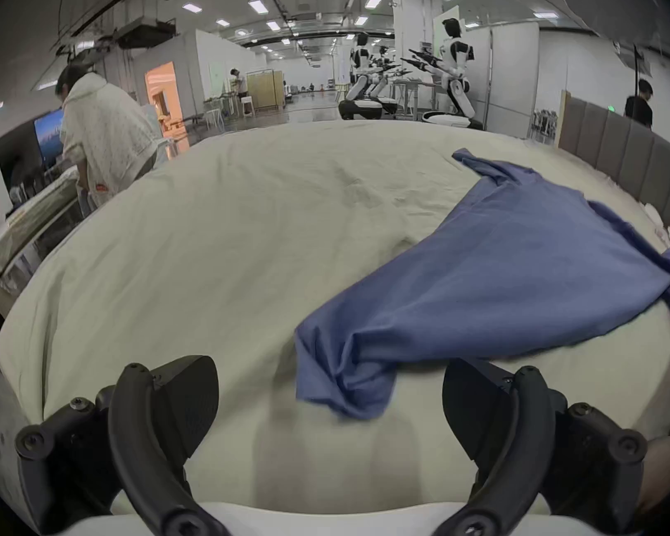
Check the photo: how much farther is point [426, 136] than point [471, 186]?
Approximately 28.7 centimetres
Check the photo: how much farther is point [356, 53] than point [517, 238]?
Approximately 239.5 centimetres
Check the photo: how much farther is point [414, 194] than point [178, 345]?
Approximately 15.9 centimetres
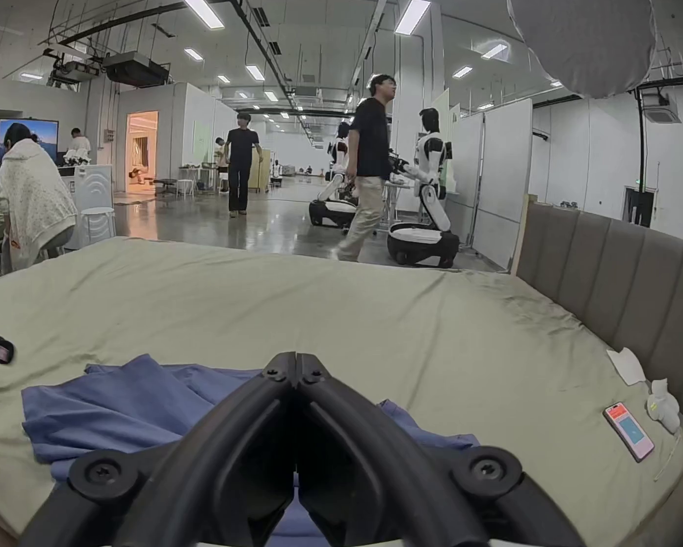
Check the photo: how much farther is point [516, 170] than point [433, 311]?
Approximately 162.0 centimetres
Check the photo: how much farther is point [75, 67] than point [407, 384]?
Approximately 264.2 centimetres
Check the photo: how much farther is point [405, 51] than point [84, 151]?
Approximately 316.5 centimetres
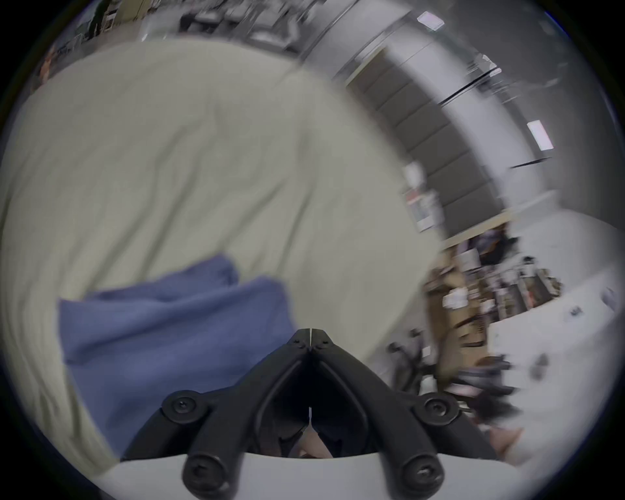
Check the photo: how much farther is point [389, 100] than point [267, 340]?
Approximately 56.3 centimetres
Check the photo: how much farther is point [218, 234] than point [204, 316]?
Approximately 3.9 centimetres
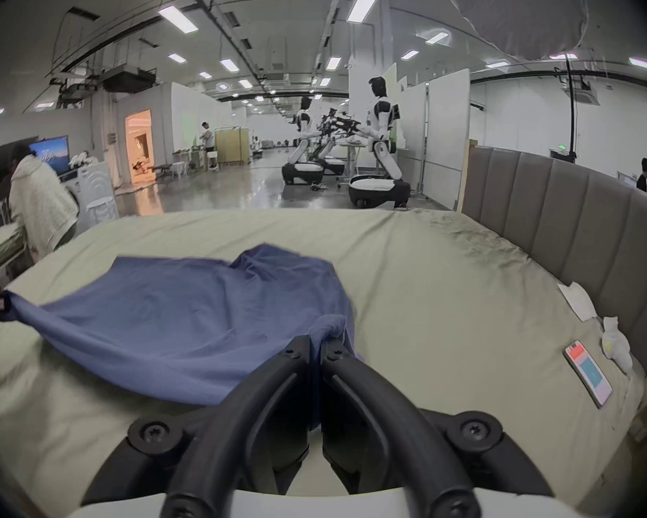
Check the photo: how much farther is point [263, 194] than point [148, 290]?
Approximately 288.0 centimetres
